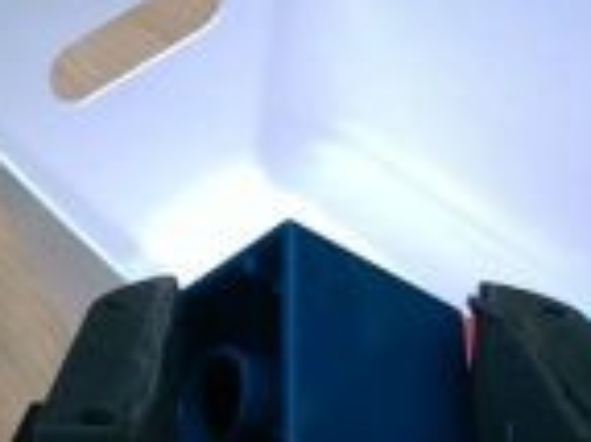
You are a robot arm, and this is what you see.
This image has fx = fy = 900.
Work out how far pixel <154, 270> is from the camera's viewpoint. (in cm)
40.8cm

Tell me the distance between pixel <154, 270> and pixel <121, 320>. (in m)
0.315m

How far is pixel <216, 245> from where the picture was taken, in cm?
41.6cm

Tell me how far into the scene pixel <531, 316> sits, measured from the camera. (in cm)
9.9cm

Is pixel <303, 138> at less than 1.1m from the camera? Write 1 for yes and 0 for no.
1

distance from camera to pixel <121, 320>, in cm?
9.6cm

